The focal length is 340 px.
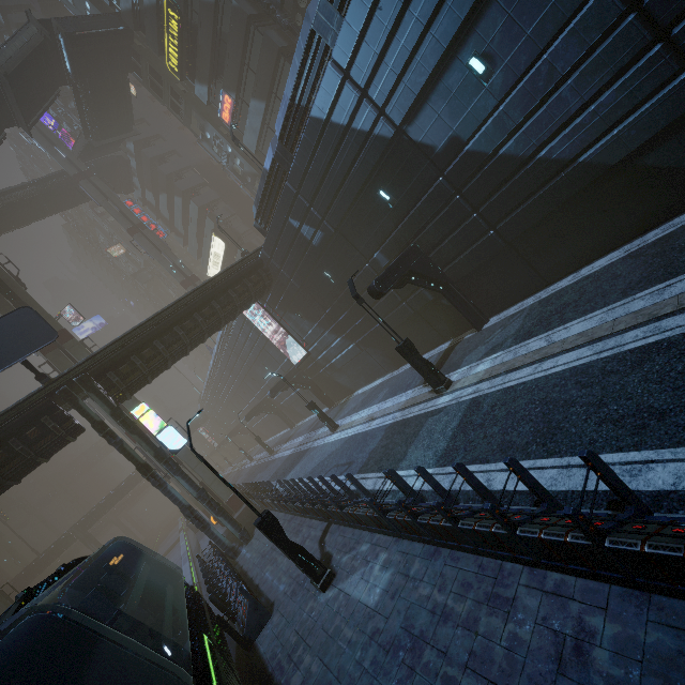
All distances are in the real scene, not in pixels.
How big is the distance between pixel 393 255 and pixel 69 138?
61.2 m

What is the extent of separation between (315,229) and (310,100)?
581 cm

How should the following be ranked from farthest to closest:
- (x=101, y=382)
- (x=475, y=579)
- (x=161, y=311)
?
(x=161, y=311)
(x=101, y=382)
(x=475, y=579)

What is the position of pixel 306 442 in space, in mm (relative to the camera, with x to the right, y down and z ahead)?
(-2792, 7793, 26672)

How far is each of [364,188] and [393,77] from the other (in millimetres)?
4343

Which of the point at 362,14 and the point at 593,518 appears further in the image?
the point at 362,14

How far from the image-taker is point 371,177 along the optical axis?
14.9 m

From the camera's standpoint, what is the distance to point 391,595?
6941 mm

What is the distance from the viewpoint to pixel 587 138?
9.85 meters

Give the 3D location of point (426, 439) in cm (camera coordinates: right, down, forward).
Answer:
(274, 316, 1116)

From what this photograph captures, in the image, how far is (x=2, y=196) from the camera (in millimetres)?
38781

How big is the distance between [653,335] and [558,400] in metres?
2.19

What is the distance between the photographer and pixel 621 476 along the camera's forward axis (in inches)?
204

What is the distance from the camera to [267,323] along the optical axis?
29172 millimetres

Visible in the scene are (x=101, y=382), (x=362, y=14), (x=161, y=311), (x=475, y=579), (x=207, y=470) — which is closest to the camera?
(x=475, y=579)

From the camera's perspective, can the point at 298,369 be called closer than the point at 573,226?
No

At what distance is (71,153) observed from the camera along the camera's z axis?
42.2 meters

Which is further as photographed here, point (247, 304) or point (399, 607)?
point (247, 304)

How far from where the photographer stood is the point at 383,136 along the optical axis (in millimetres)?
13297

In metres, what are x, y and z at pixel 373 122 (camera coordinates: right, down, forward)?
(1.18, -8.48, 13.21)

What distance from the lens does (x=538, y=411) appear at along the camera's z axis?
7859 mm

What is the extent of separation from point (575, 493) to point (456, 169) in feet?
36.6

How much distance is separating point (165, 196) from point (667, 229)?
55375mm
